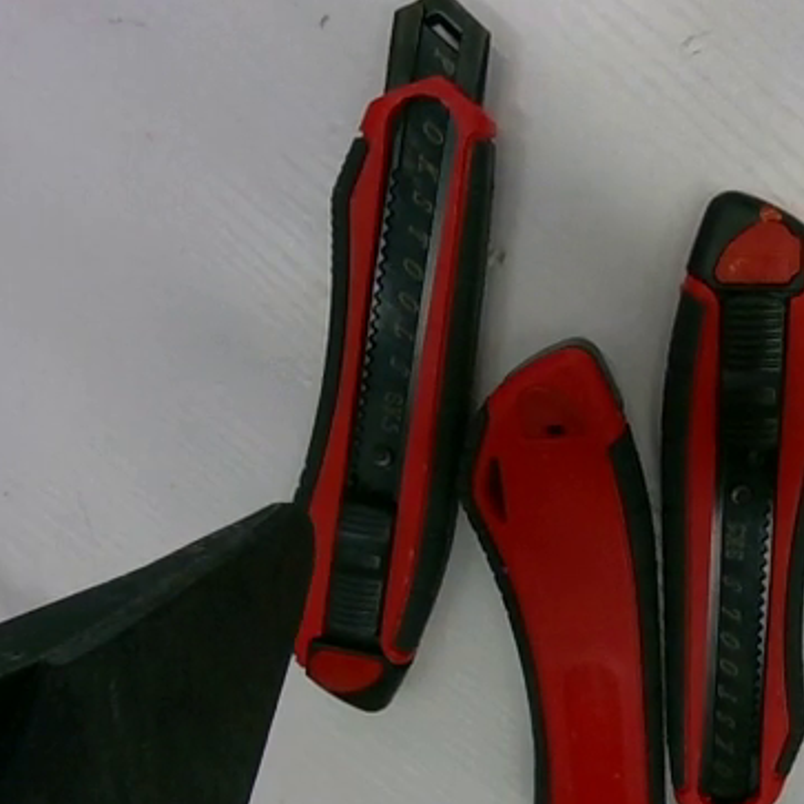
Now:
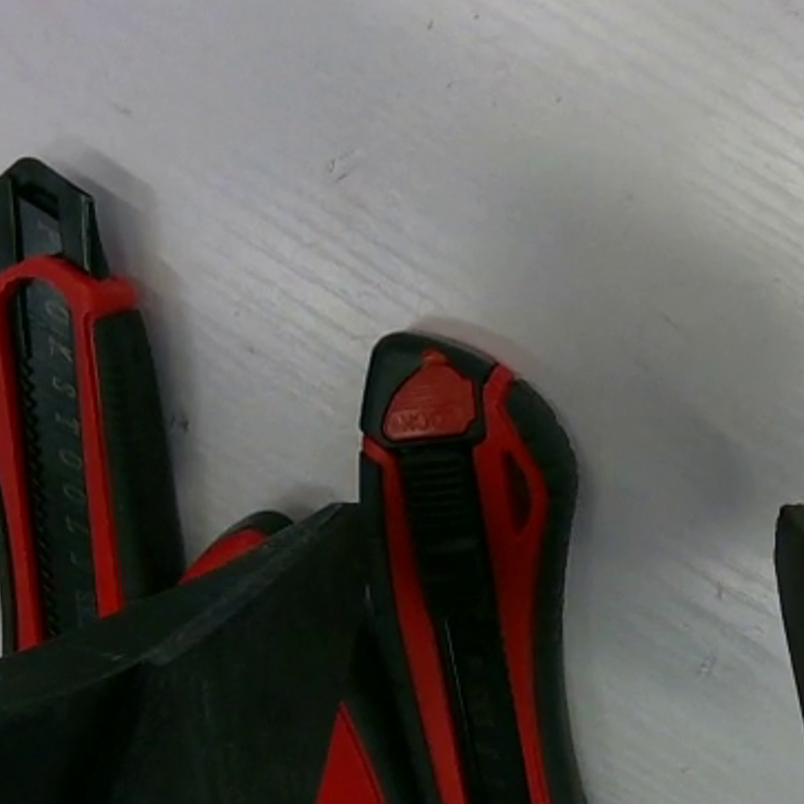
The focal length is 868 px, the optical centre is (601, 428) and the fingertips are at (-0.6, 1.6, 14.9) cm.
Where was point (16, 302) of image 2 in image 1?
[399, 118]
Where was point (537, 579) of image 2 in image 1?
out of view
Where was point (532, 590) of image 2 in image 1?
out of view
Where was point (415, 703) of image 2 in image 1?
[685, 526]
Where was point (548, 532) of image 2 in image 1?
out of view
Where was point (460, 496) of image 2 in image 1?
[771, 339]
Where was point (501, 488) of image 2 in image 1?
out of view
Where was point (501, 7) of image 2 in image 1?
out of view
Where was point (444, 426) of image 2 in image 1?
[770, 275]
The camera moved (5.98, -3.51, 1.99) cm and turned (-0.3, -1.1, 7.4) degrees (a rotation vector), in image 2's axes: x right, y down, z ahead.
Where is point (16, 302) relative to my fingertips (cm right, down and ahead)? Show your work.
Same point in image 1: (399, 118)
Lens distortion: small
Corrected for the turn = (399, 118) rotated by (0.3, 1.1, -7.4) degrees = (378, 142)
Disparity in x = 378 − 16 = 362 px
Pixels from centre = 378 − 601 = -223 px
Depth = (focal length × move right − pixels from centre × move ahead) / disparity = (868 × 5.98 − (-223) × 1.99) / 362 = (5190.64 − (-443.77)) / 362 = 5634.41 / 362 = 15.6 cm
Right of the camera ≈ -10.7 cm
Down from the camera ≈ -2.3 cm
From the fingertips = (right, down, depth) − fingertips = (-10.7, -2.3, 15.6) − (-0.6, 1.6, 14.9) = (-10.1, -3.9, 0.7) cm
Between the fingers? no
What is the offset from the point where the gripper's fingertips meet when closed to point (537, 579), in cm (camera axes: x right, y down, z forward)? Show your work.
Same point in image 1: out of view, so can't triangulate
Depth ≈ 16.0 cm
Right of the camera = (x − centre x) × depth / focal length = (537 − 601) × 16.0 / 868 = -1.2 cm
Down from the camera = (y − centre y) × depth / focal length = (579 − 428) × 16.0 / 868 = 2.8 cm
From the fingertips = (right, down, depth) − fingertips = (-1.2, 2.8, 16.0) − (-0.6, 1.6, 14.9) = (-0.6, 1.2, 1.1) cm
Between the fingers? maybe
